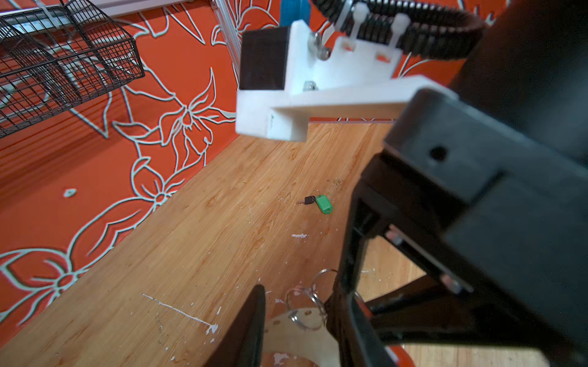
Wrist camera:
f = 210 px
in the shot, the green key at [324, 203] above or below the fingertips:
above
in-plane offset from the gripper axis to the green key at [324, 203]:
right by 5 centimeters, down by 14 centimeters
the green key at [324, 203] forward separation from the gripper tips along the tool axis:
28 centimeters
